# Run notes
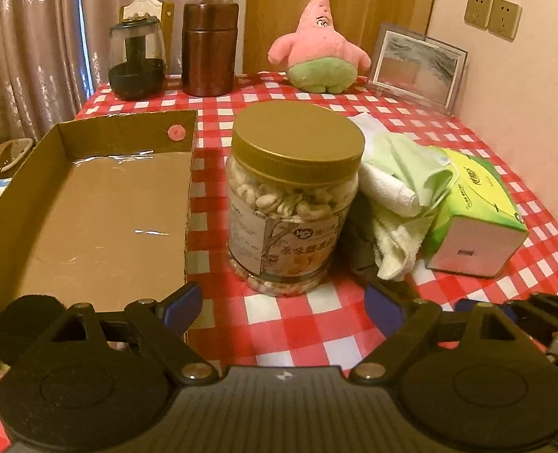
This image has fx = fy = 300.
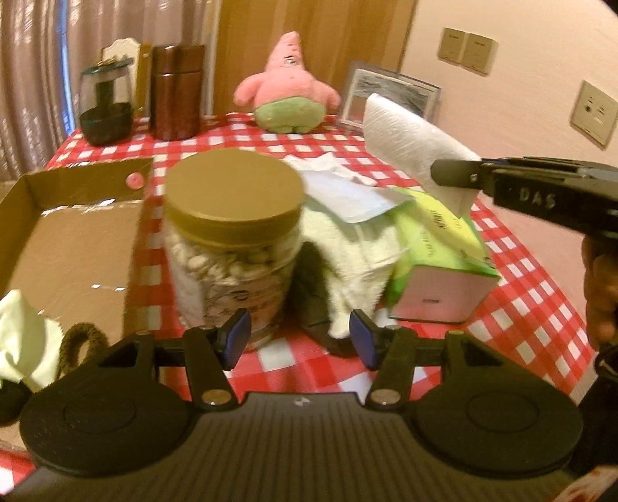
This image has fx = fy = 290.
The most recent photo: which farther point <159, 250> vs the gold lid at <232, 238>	point <159, 250>
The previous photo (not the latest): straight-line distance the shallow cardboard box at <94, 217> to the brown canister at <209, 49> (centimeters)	37.1
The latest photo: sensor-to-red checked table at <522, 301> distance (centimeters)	30.3
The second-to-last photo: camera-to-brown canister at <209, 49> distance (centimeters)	46.1
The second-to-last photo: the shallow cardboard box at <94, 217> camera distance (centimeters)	27.8
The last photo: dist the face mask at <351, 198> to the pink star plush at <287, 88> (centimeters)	36.9
